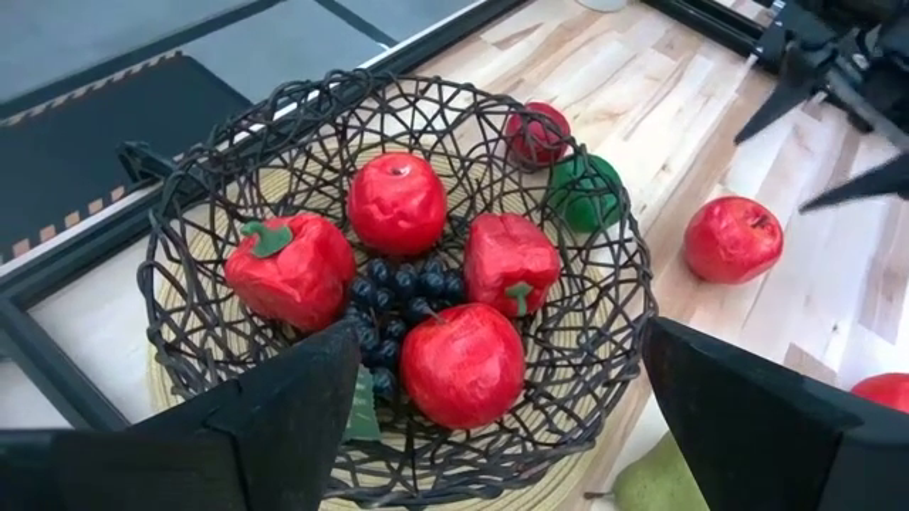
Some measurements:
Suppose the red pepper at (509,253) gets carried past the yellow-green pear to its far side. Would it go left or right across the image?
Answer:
Right
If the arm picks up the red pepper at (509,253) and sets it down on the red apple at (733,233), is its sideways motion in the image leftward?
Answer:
No
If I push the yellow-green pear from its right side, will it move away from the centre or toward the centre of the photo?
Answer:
Toward the centre
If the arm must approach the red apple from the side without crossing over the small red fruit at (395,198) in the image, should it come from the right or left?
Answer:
Right
